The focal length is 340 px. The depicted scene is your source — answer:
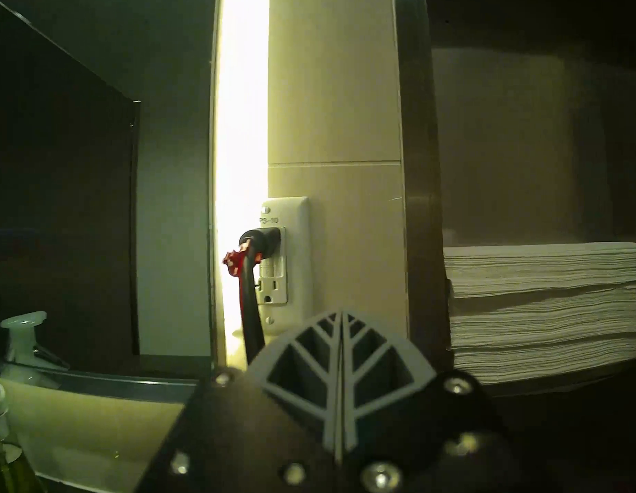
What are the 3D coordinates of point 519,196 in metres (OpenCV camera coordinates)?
(0.237, -0.057, 0.364)

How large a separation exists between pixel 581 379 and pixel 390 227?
0.27 metres

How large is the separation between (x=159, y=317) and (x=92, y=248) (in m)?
0.41

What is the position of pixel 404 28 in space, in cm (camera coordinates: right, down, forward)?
(8.1, -20.7, 28.8)

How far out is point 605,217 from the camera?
35.4cm

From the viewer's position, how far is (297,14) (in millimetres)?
296

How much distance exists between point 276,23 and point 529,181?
1.082ft

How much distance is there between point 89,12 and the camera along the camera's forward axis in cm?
142.8

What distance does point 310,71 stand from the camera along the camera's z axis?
0.974 feet

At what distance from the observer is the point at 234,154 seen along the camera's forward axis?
0.30 meters

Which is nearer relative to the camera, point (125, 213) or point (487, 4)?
point (487, 4)

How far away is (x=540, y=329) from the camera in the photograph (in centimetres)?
31.0

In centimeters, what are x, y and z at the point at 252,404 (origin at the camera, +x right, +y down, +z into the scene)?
(-1.5, 3.6, 7.5)

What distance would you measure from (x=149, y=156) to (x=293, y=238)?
4.572ft

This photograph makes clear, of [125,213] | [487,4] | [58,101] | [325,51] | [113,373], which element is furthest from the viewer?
[125,213]

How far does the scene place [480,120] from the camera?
363mm

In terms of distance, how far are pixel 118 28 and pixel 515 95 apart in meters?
1.84

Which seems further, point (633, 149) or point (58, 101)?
point (58, 101)

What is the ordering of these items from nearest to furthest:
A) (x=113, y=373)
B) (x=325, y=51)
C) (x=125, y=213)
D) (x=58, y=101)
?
(x=113, y=373) → (x=325, y=51) → (x=58, y=101) → (x=125, y=213)

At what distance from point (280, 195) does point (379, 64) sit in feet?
0.51

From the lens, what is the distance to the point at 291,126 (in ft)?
0.98

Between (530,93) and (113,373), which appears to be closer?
(113,373)

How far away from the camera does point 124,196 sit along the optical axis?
52.07 inches
